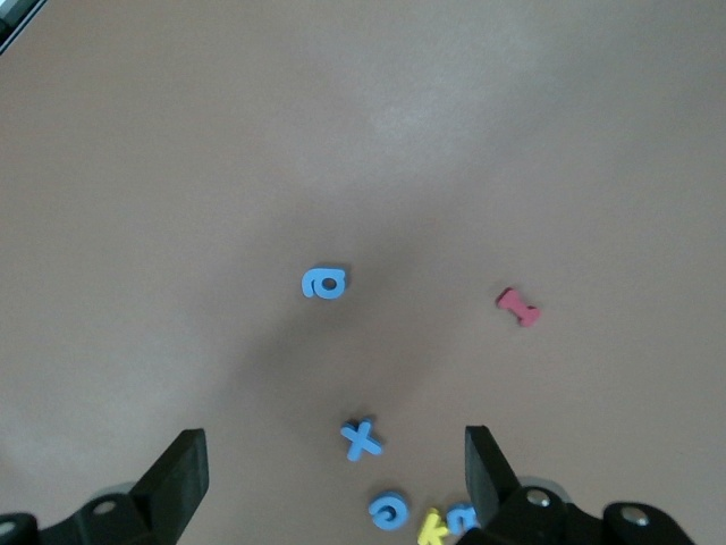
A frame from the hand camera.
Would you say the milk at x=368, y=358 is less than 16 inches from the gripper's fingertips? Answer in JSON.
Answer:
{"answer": null}
Which way, up or down in its own camera frame, should the end effector shift to point directly at the blue letters at x=326, y=284? Answer in JSON.
Answer:
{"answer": "up"}
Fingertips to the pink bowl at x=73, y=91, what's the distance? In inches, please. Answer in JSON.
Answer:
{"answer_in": null}
